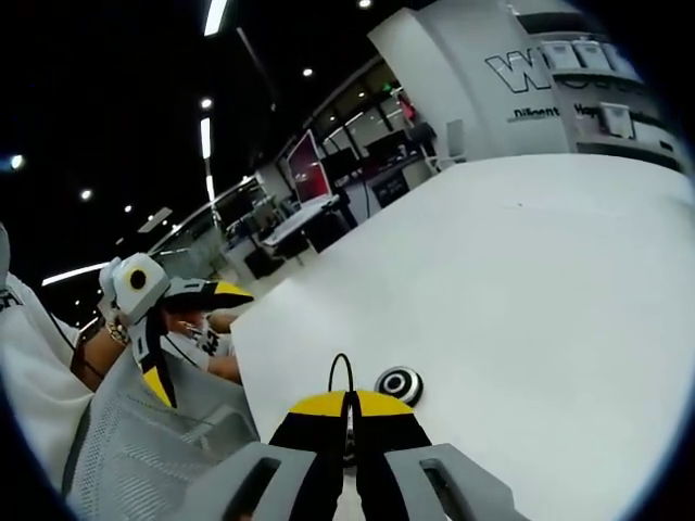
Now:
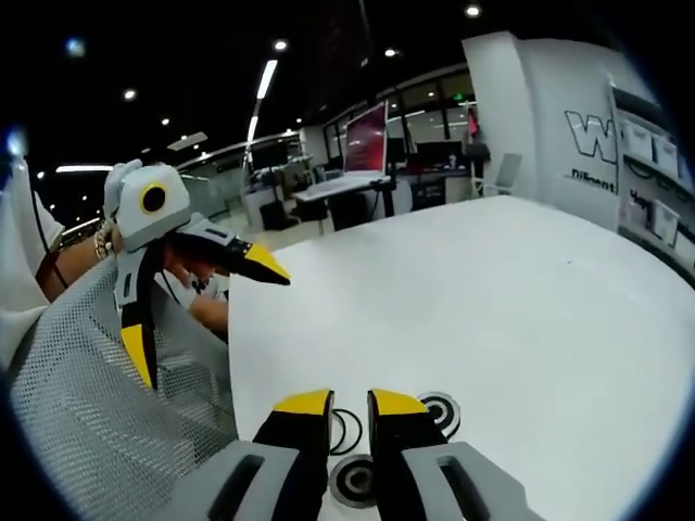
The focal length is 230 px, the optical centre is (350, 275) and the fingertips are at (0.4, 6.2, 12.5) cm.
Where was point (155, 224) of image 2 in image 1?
[146, 296]
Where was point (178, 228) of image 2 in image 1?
[164, 294]
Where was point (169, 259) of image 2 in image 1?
[169, 321]
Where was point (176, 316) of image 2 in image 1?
[195, 376]
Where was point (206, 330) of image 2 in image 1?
[223, 377]
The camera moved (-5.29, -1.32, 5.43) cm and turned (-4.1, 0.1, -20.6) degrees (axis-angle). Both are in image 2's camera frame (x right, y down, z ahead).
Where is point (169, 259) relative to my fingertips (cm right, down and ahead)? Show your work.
Same point in image 1: (169, 321)
Lens distortion: too large to triangulate
Depth ≈ 19.8 cm
Right of the camera ≈ -20.1 cm
Down from the camera ≈ -1.7 cm
From the fingertips = (right, down, depth) - fingertips = (-20.1, -1.7, 19.8) - (0.4, 6.2, 12.5) = (-20.5, -7.9, 7.3) cm
Would closing now pinch that exact spot? no
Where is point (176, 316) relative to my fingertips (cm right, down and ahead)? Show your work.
Same point in image 1: (195, 376)
Lens distortion: too large to triangulate
Depth ≈ 21.0 cm
Right of the camera ≈ -20.3 cm
Down from the camera ≈ 4.8 cm
From the fingertips = (right, down, depth) - fingertips = (-20.3, 4.8, 21.0) - (0.4, 6.2, 12.5) = (-20.7, -1.4, 8.5) cm
Would closing now pinch that exact spot? no
